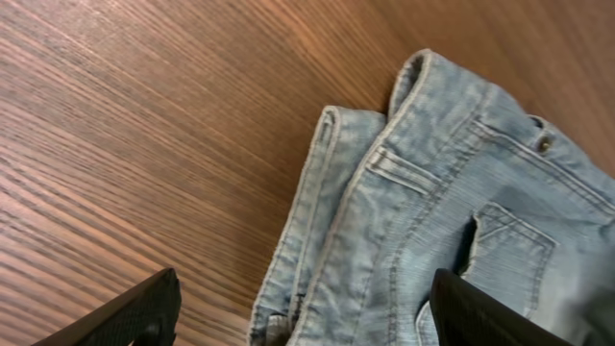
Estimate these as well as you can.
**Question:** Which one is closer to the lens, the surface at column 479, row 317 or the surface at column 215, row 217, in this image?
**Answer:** surface at column 479, row 317

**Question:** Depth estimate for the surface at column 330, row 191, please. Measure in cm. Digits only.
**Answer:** 17.5

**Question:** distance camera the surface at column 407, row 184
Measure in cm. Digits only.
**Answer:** 16.8

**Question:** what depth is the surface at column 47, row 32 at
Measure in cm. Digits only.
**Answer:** 12.8

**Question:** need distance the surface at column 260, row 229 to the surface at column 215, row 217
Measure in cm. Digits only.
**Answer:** 2.7

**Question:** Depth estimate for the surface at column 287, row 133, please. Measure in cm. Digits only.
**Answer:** 17.3

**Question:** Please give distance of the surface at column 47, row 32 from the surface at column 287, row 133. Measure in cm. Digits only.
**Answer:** 11.2

